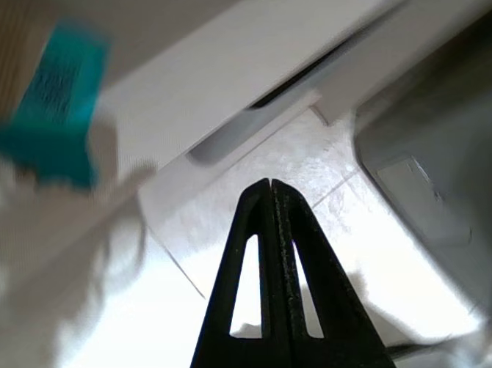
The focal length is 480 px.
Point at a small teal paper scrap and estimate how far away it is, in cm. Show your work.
Pixel: (40, 139)
Edge pixels: (26, 167), (93, 35)
Span in the image = sqrt((93 - 26)**2 + (167 - 35)**2) = 148 px
Physical span ~ 10.4 cm
Distance from the camera = focal length * physical span / span in the image = 480 * 10.4 / 148 = 33.7 cm
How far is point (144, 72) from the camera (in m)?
0.348
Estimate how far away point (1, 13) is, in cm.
31.2
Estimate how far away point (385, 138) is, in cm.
74.4
